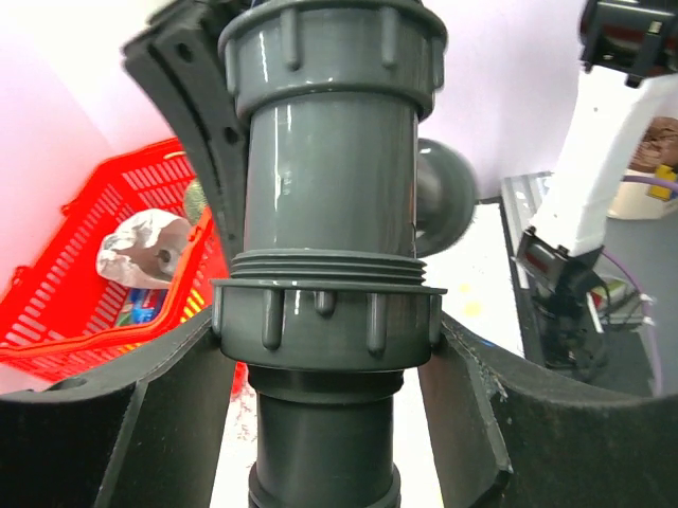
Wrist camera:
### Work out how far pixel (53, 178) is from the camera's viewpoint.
around 72.7 cm

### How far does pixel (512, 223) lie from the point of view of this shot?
around 71.2 cm

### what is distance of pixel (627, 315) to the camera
around 54.6 cm

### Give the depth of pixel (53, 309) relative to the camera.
around 65.1 cm

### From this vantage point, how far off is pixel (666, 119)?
around 59.8 cm

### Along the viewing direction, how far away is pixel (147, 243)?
around 73.1 cm

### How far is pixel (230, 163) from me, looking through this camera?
around 16.8 cm

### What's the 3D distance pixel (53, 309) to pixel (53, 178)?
around 24.1 cm

